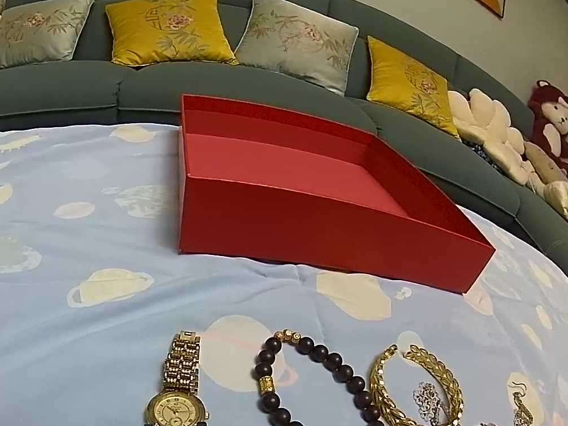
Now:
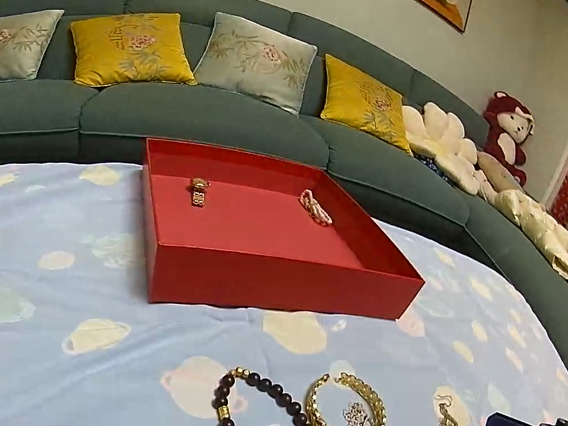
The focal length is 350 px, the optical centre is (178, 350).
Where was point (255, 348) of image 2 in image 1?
[307, 309]
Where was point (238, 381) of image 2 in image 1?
[287, 347]
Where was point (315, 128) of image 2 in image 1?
[361, 107]
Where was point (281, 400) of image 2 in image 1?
[340, 374]
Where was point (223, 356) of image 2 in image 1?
[267, 316]
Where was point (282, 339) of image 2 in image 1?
[340, 302]
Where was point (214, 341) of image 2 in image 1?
[257, 298]
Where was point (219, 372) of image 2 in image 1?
[261, 334]
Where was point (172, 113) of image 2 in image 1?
[213, 88]
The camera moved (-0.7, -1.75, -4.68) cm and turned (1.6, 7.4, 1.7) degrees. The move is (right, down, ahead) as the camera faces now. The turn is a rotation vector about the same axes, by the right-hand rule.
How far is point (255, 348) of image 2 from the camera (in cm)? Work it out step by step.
Match in image 1: (307, 309)
Lens distortion: too large to triangulate
Depth by eye: about 23.5 cm
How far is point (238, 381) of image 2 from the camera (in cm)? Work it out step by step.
Match in image 1: (287, 347)
Lens distortion: small
Without the rotation = (287, 347) rotated by (-1.6, -7.4, -1.7) degrees = (239, 354)
Shift in y = 354 - 381 = -27 px
Pixels from centre = 354 - 350 = 4 px
Depth = (focal length * move down - pixels from centre * move ahead) / shift = (350 * (-1.75) - 4 * (-4.68)) / (-27) = (-612.5 - (-18.72)) / (-27) = -593.78 / (-27) = 22.0 cm
